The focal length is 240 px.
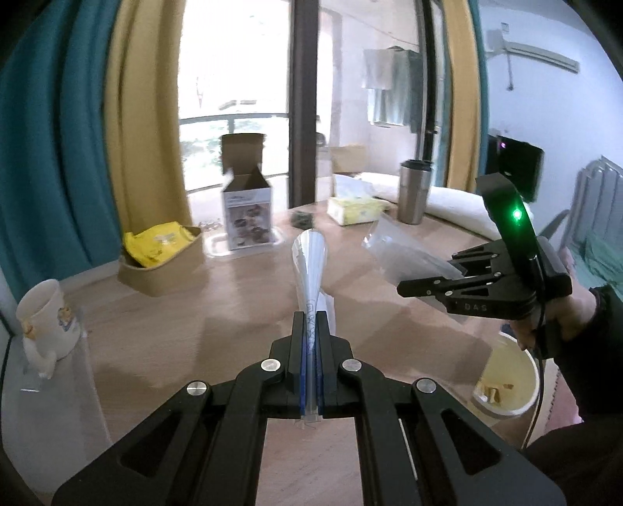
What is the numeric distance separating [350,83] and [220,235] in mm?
2213

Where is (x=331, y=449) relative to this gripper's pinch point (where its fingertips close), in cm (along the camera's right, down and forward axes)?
(2.0, 13.4, 2.7)

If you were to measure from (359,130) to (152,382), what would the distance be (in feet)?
8.195

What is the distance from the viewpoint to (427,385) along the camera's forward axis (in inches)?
2.44

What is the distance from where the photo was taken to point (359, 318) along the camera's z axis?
1.004ft

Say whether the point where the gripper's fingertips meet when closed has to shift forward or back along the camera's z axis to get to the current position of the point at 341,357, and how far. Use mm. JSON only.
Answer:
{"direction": "back", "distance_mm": 45}

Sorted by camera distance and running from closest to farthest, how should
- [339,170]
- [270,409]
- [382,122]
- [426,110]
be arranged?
[270,409]
[339,170]
[426,110]
[382,122]

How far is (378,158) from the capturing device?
212.6 centimetres

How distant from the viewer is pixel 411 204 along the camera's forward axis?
1.854 ft

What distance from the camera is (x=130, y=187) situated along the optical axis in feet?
1.171

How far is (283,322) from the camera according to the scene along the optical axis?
301mm

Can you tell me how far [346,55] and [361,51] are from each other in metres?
0.200

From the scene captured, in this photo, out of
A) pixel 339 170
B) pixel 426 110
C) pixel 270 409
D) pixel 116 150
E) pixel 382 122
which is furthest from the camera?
pixel 382 122

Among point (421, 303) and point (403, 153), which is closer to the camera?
point (421, 303)

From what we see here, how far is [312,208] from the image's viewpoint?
27.25 inches

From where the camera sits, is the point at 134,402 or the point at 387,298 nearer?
the point at 134,402

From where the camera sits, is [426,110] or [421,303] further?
[426,110]

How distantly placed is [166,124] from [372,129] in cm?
215.2

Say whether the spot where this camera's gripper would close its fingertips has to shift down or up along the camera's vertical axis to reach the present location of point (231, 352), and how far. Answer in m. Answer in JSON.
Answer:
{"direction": "down", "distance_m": 0.078}

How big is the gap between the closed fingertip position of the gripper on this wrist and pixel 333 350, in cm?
4.2

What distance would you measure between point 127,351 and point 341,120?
2.530 m

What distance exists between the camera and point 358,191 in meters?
0.609

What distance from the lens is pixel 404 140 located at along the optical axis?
181.5 centimetres

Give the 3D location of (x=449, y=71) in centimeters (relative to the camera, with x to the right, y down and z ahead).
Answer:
(68.7, -89.0, 75.5)

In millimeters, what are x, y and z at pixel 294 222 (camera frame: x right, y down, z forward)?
(-34, -77, 567)

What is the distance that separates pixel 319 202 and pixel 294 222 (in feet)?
0.661

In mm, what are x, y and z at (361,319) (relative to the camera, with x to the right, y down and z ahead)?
(70, 86, 305)
